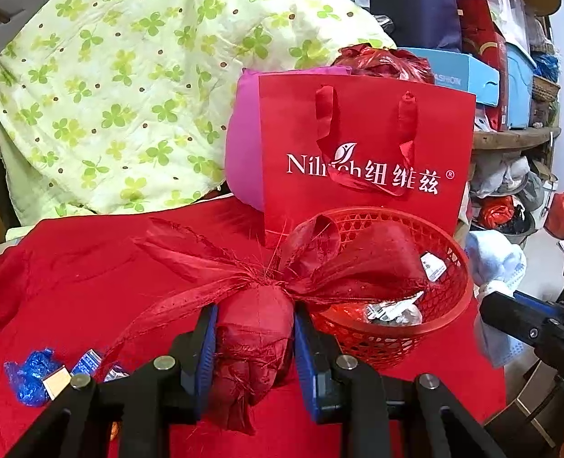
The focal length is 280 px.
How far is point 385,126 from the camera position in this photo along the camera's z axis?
372 mm

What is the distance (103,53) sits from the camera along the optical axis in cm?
71.0

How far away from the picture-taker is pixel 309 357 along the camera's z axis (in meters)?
0.08

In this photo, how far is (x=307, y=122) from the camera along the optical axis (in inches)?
16.23

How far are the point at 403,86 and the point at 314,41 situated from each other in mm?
363

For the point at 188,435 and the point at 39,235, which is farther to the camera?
the point at 39,235

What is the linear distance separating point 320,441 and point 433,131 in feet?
1.40

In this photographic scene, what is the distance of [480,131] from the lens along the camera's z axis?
532 millimetres

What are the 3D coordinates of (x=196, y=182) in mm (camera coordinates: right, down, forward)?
(-289, -161, 910)

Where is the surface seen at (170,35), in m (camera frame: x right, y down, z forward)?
(-0.386, -0.727, 0.787)

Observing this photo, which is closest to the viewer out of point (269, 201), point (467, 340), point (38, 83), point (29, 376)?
point (29, 376)

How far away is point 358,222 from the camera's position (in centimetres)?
41.4

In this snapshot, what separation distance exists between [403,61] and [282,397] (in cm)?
62.7

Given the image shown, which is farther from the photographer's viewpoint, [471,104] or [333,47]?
[333,47]

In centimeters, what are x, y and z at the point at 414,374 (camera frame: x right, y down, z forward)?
(18.3, 19.0, 30.6)

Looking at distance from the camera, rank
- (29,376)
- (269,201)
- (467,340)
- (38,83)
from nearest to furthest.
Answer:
(29,376)
(467,340)
(269,201)
(38,83)

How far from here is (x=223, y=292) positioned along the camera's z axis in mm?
115

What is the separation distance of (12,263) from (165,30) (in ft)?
3.03

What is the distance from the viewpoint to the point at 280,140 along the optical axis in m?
0.45

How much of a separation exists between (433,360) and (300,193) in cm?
34.2

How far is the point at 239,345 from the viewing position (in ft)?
0.34

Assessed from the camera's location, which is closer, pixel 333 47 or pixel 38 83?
pixel 333 47

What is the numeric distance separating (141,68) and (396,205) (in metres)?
0.96
